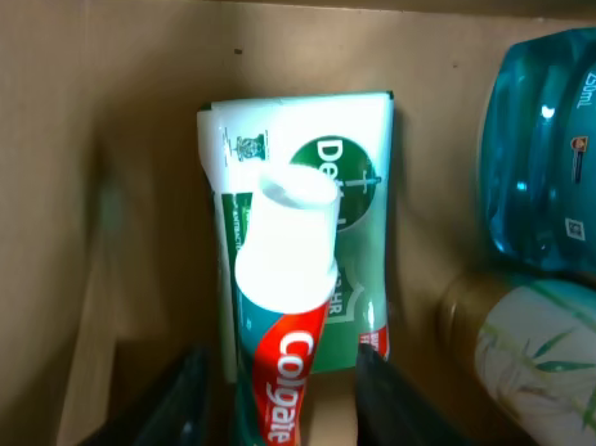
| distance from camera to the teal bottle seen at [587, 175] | 11.0 cm. |
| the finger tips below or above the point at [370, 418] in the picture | Above. |
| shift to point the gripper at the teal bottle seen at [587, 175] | Right by 8.1 cm / up by 3.3 cm. |
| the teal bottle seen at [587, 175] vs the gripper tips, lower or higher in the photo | Higher. |
